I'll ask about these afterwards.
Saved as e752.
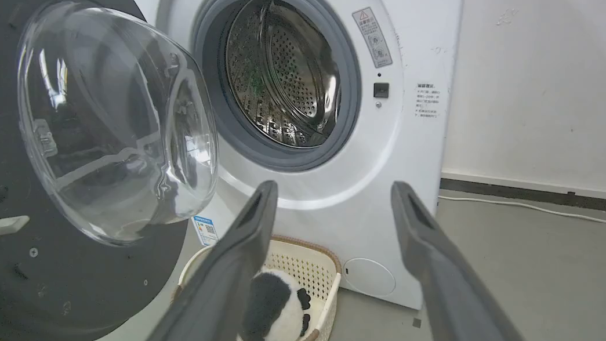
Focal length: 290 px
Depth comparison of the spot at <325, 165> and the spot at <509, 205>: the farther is the spot at <509, 205>.
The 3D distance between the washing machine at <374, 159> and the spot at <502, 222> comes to 60.9 cm.
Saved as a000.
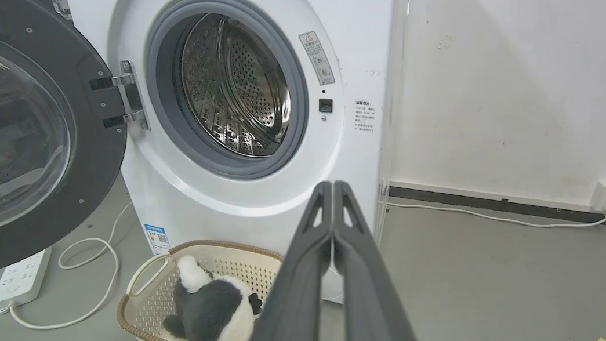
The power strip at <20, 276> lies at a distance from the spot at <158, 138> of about 59.8 cm.
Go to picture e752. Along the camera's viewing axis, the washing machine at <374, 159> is 47.1 cm out.
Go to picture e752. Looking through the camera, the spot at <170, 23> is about 54.3 cm away.
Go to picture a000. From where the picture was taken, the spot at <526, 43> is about 72.0 cm away.
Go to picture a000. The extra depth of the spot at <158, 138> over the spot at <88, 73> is 11.5 cm.
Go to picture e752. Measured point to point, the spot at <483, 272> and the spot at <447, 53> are 58.0 cm apart.
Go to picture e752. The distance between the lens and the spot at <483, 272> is 66.2 cm.
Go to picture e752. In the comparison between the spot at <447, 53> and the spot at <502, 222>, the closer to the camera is the spot at <447, 53>.
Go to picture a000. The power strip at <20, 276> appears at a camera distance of 78.9 cm.
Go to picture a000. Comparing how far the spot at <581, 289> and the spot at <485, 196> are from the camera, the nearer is the spot at <581, 289>.
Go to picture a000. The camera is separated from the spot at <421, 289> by 69.7 cm.
